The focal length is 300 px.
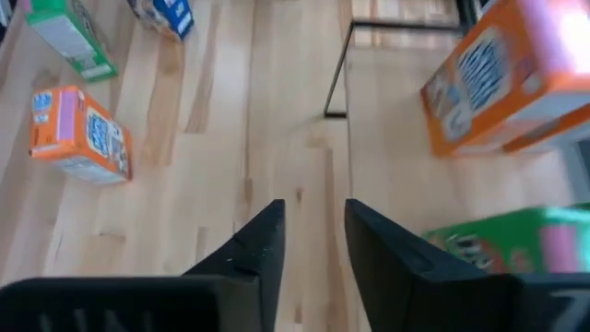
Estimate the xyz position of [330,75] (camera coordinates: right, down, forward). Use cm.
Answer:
(5.6, -13.8, 46.1)

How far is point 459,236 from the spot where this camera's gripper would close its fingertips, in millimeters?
129

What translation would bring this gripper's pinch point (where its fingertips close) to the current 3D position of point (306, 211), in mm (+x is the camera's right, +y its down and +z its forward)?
(6, 43, 285)

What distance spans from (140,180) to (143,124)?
0.08 meters

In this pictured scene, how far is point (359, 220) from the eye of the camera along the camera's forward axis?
0.286 ft

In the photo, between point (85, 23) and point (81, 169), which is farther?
point (85, 23)

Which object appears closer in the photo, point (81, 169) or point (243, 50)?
point (81, 169)

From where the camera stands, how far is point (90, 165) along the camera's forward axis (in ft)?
1.05

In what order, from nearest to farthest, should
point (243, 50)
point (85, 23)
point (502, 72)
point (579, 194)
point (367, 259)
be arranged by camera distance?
point (367, 259), point (502, 72), point (579, 194), point (85, 23), point (243, 50)

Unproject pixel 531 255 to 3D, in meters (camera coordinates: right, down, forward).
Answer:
(0.110, 0.042, 0.137)

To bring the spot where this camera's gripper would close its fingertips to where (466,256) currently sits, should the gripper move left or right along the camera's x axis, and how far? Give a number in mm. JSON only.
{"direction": "right", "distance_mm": 95}

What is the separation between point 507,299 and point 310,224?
0.36m

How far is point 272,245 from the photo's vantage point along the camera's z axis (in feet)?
0.24

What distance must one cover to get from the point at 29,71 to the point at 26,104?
2.20 inches

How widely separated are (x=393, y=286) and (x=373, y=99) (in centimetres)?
24.0

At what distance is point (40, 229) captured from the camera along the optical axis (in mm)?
368

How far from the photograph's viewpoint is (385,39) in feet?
1.59

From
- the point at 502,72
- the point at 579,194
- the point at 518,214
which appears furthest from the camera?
the point at 579,194

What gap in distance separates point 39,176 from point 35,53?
0.20 metres

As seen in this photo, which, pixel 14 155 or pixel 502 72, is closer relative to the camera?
pixel 502 72

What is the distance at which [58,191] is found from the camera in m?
0.38

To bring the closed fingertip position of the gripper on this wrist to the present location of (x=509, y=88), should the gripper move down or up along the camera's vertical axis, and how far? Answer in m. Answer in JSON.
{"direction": "up", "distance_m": 0.064}

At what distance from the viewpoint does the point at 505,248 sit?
0.500ft

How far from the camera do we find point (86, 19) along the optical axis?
38.3cm

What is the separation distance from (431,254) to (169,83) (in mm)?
454

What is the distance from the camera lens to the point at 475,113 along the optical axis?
211 millimetres

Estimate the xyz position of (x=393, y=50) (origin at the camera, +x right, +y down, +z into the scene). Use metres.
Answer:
(0.100, -0.116, 0.302)
